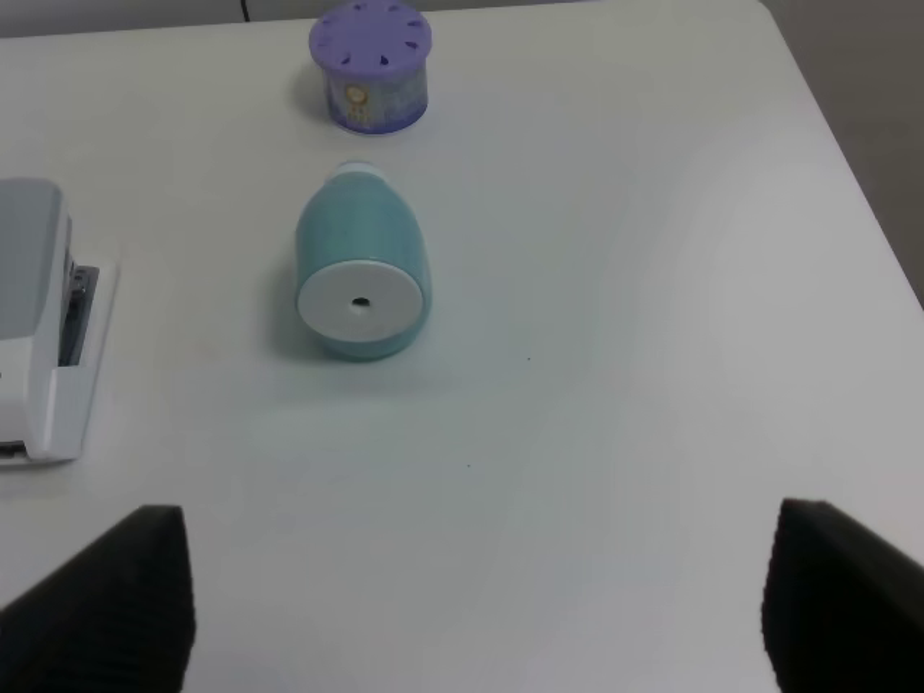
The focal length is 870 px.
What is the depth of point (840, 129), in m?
0.819
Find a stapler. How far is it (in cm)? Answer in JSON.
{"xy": [36, 332], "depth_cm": 39.4}
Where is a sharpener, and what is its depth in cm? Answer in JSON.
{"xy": [363, 276], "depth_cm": 39.2}
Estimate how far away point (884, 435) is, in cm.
42.5
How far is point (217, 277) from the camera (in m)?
0.500
